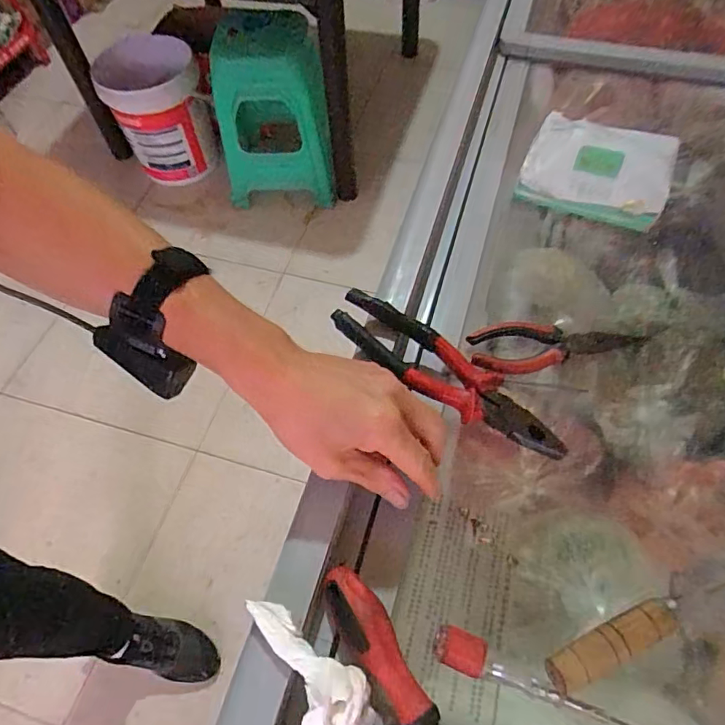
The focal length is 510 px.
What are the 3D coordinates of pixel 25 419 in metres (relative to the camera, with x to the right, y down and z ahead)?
(-0.868, 0.145, 1.299)

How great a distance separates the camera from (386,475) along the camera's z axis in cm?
35.2

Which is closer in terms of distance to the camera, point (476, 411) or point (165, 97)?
point (476, 411)

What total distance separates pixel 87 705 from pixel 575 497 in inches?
40.14

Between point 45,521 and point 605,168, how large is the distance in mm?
1304

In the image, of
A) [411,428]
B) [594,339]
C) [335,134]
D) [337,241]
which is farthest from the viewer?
[337,241]

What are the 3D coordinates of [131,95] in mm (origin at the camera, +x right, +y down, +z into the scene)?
(-704, -815, 1540)

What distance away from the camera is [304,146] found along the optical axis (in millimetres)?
1513

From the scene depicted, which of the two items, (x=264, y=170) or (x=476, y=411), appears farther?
(x=264, y=170)

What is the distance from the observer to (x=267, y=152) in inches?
61.10

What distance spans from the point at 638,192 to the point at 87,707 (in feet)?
4.106

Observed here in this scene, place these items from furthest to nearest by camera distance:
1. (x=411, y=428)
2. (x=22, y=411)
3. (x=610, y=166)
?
(x=22, y=411) → (x=610, y=166) → (x=411, y=428)

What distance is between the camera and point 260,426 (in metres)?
1.250

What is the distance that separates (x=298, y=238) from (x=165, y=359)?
1.369m

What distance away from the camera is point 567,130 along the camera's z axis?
1.623 ft

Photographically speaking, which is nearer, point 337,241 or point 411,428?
point 411,428

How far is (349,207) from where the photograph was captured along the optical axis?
1623 millimetres

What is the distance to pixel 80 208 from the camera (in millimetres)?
328

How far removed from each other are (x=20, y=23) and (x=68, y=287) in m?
2.170

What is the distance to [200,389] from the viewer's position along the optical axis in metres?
1.282

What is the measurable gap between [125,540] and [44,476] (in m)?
0.279

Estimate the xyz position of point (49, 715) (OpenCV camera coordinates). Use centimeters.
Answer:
(-59.7, 67.4, 96.6)

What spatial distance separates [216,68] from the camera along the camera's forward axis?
1.497 m
